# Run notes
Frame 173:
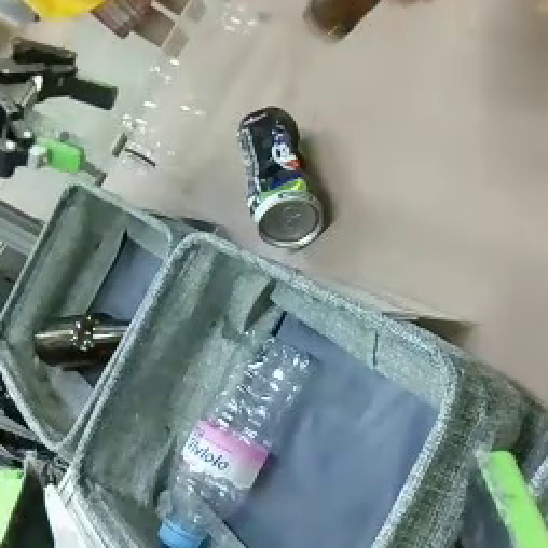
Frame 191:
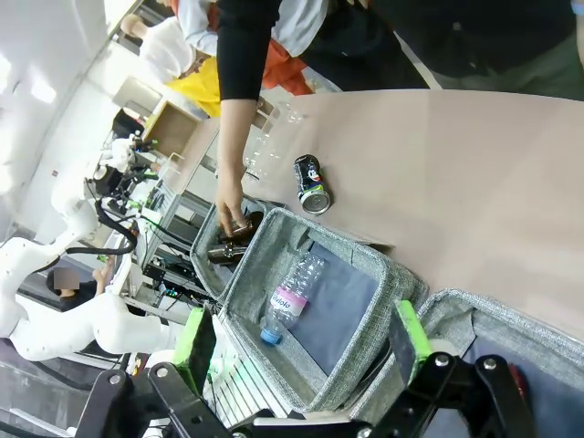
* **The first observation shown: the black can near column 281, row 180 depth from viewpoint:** 63.2 cm
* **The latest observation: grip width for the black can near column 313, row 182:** 5.1 cm
